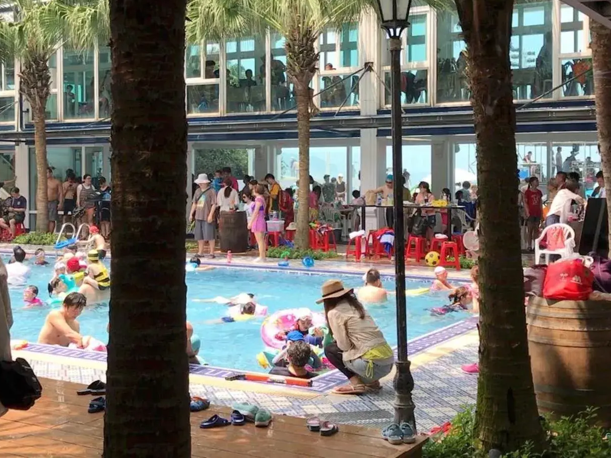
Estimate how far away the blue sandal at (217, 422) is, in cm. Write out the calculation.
Endpoints: (199, 425), (229, 421)
True size ≈ 17.3 cm
Apparent size = √((229 - 199)² + (425 - 421)²) = 30 px
Focal length ≈ 880 px
Depth = focal length · true size / apparent size = 880 · 17.3 / 30 = 507.5 cm
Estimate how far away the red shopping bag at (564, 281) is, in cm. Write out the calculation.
Endpoints: (543, 279), (593, 279)
True size ≈ 31.0 cm
Apparent size = 593 - 543 = 50 px
Depth = focal length · true size / apparent size = 880 · 31.0 / 50 = 545.6 cm
